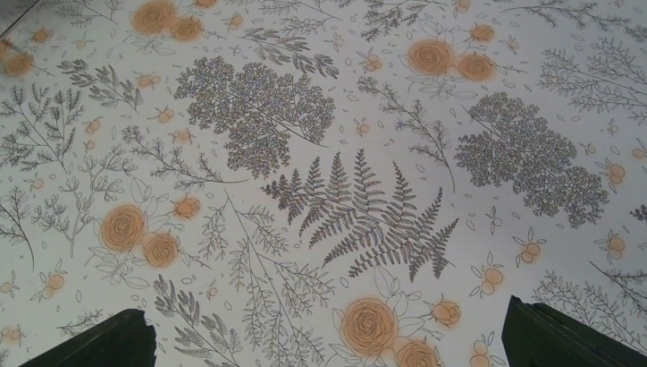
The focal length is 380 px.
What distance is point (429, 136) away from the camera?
1.059 feet

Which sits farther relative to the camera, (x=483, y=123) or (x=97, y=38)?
(x=97, y=38)

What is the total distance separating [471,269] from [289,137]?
18.1cm

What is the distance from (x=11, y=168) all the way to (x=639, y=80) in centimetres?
55.9

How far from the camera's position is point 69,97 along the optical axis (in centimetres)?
37.1

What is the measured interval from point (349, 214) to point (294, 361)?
4.56 inches

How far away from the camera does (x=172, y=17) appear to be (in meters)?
0.393

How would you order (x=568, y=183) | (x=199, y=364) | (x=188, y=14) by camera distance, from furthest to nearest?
(x=188, y=14), (x=568, y=183), (x=199, y=364)

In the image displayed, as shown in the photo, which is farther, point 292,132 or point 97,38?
point 97,38

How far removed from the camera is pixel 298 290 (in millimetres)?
289

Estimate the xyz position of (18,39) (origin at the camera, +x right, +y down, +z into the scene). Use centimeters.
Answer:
(-31.6, -14.8, 40.1)

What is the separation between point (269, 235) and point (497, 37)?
0.272 m

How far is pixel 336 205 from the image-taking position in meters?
0.309

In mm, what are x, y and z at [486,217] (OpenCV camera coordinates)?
(127, 27, 295)

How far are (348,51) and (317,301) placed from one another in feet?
0.738

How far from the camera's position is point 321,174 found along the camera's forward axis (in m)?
0.320

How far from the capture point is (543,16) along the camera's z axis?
354 millimetres

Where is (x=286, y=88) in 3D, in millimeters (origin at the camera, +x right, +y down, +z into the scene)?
(-34, -86, 351)

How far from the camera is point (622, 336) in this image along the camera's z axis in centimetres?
25.8

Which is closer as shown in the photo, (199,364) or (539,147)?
(199,364)

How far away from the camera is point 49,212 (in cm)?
33.0

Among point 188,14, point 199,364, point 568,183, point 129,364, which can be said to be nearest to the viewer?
point 129,364

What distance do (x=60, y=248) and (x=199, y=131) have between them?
150 mm
